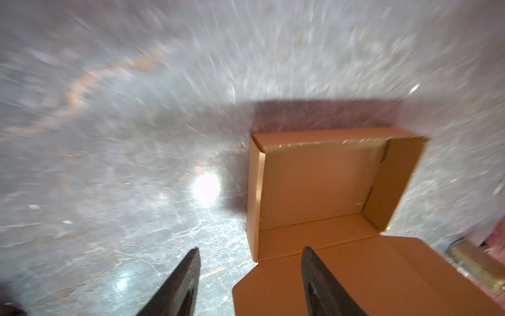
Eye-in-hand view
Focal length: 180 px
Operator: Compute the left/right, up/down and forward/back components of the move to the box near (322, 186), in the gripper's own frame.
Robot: right: 10.3 centimeters; down: 5.8 centimeters; forward: 14.3 centimeters
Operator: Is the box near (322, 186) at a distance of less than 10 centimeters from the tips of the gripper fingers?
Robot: no
